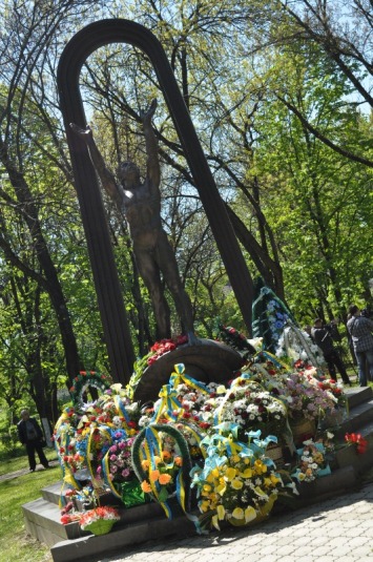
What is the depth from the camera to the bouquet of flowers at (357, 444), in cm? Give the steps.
Edge pixels: (346, 433), (366, 449)
Real size across the line of sight ≈ 26.2 cm
Size in the image = sqrt((366 - 346)^2 + (449 - 433)^2) = 26 px
Focal length ≈ 790 px
Distance = focal length * real size / size in the image = 790 * 26.2 / 26 = 796.1 cm
